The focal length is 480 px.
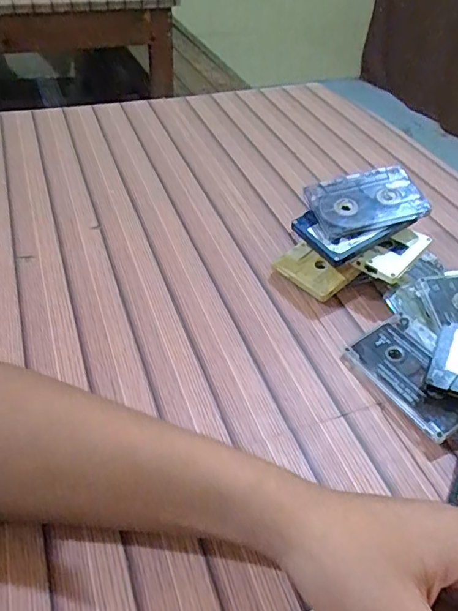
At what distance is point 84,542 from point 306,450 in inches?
6.03

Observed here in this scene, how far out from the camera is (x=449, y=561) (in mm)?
214

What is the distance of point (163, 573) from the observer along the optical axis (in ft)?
0.896

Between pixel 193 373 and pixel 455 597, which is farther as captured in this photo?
pixel 193 373

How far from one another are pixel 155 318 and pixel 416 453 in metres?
0.228

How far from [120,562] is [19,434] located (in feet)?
0.313

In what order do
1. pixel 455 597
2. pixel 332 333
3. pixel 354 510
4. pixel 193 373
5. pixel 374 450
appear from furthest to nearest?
1. pixel 332 333
2. pixel 193 373
3. pixel 374 450
4. pixel 455 597
5. pixel 354 510

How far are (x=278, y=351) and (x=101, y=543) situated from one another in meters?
0.192

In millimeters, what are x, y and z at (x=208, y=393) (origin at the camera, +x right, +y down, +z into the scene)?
(-15, 67, 363)

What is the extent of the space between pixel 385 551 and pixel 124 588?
0.477ft

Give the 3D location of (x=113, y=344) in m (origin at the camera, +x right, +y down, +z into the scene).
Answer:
(-0.093, 0.031, 0.388)

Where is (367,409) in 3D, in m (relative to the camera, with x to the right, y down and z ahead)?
(0.103, 0.078, 0.359)

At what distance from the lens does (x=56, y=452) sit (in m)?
0.250

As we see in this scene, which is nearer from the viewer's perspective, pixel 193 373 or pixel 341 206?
pixel 193 373

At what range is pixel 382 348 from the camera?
0.387 metres

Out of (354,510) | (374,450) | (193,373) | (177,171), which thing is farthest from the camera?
(177,171)

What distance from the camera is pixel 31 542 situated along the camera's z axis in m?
0.281

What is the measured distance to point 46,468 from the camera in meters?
0.252

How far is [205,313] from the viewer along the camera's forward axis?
426 millimetres

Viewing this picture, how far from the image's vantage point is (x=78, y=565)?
274 mm

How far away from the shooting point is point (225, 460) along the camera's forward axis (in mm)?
245

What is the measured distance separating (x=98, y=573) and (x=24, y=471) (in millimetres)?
74

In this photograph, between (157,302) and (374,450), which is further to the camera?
(157,302)
